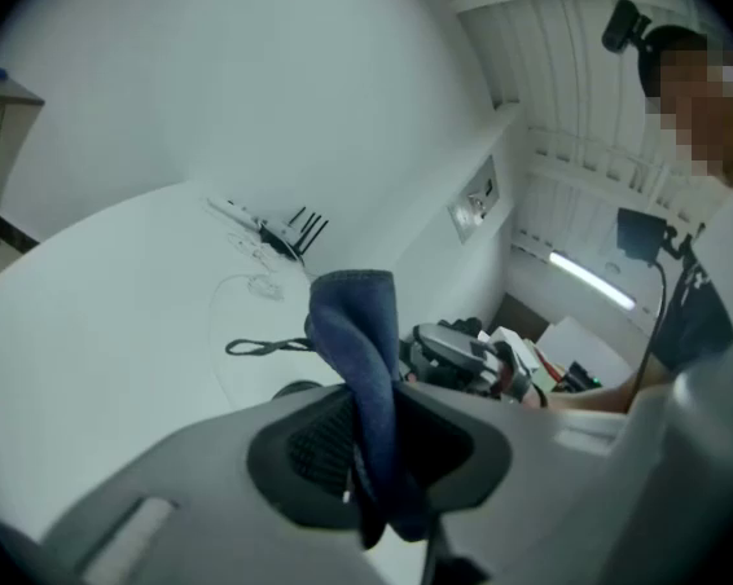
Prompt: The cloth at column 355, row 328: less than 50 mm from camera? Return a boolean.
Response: false

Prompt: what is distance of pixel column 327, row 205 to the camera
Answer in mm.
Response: I'd say 945 mm.

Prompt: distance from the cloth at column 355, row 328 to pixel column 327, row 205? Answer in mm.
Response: Approximately 987 mm.

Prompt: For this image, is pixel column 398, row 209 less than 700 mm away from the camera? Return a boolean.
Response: false

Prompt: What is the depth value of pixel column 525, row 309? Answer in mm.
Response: Depth: 3499 mm.

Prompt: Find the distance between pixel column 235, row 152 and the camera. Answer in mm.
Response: About 595 mm from the camera.

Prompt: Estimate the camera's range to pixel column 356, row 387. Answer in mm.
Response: 97 mm, roughly.

